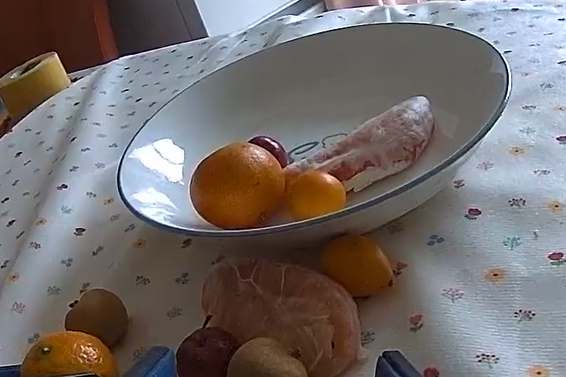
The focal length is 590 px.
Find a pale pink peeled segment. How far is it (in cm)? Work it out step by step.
Location: (383, 141)
Edges: (355, 129), (382, 179)
Size in pixels = sqrt((382 - 355)**2 + (179 - 129)**2) = 57 px
Physical size ~ 2.7 cm
Distance from the camera = focal length * physical size / size in pixels = 590 * 2.7 / 57 = 27.9 cm
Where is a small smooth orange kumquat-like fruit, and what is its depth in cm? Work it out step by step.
Location: (357, 262)
Edges: (328, 242), (389, 287)
Size in pixels = sqrt((389 - 328)**2 + (287 - 242)**2) = 76 px
Physical size ~ 2.9 cm
Distance from the camera = focal length * physical size / size in pixels = 590 * 2.9 / 76 = 22.5 cm
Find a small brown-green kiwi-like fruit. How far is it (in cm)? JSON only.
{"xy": [267, 375], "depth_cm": 18.7}
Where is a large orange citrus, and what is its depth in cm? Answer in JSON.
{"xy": [236, 183], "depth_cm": 25.9}
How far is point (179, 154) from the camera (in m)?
0.333
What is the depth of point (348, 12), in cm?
50.7
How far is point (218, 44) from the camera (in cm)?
56.4
